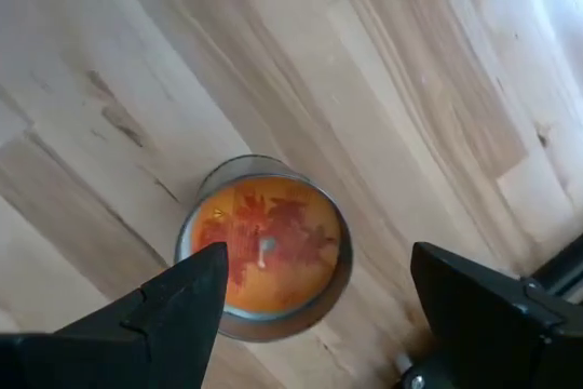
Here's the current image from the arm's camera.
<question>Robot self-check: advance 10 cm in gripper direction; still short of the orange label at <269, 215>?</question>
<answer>no</answer>
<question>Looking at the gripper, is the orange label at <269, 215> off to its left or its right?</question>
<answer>Hmm, left.</answer>
